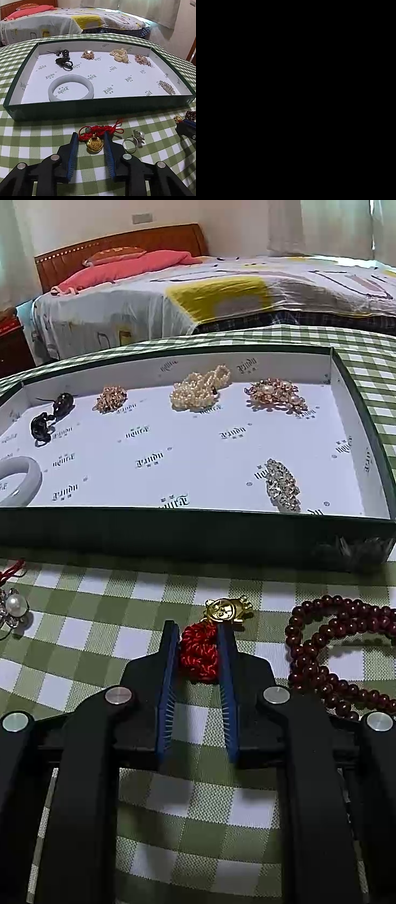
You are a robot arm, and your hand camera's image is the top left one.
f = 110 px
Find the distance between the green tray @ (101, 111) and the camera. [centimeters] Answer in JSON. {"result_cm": 14.0}
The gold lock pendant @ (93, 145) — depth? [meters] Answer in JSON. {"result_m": 0.120}
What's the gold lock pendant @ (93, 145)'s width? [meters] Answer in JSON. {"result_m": 0.019}
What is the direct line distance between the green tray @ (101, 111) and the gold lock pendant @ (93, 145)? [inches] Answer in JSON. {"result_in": 1.7}
